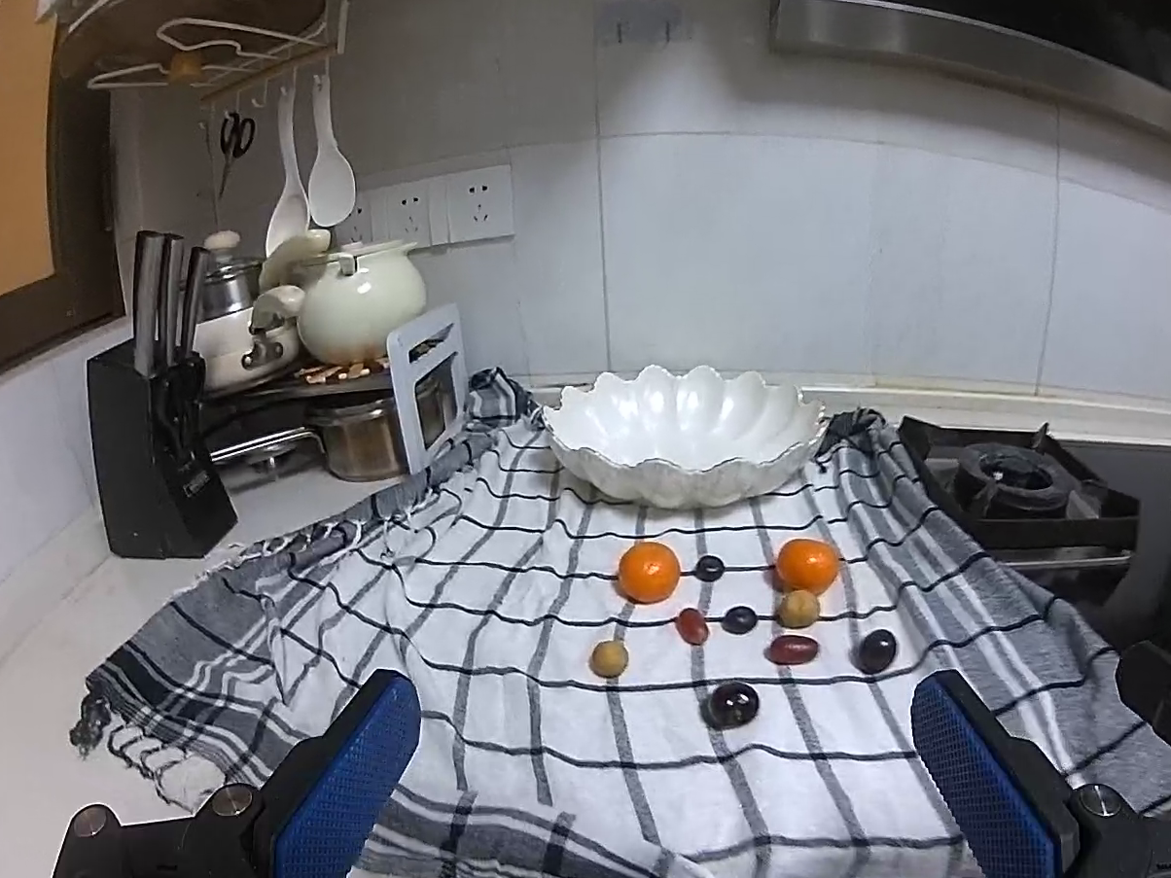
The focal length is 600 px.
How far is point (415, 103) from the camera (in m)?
0.575
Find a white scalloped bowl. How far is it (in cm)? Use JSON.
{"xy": [681, 437], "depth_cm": 68.2}
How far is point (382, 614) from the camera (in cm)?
41.5
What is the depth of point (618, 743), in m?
0.316
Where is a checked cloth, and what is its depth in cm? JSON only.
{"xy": [517, 719], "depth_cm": 32.8}
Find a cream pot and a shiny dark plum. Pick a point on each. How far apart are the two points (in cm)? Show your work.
Cream pot: pixel (362, 300), depth ≈ 55.3 cm
Shiny dark plum: pixel (731, 704), depth ≈ 31.8 cm
Gap across the image ≈ 48.5 cm
Depth gap = 55.3 − 31.8 = 23.5 cm
Straight-line distance = √(gap across the image² + depth gap²) = √(48.5² + 23.5²) = 53.9 cm
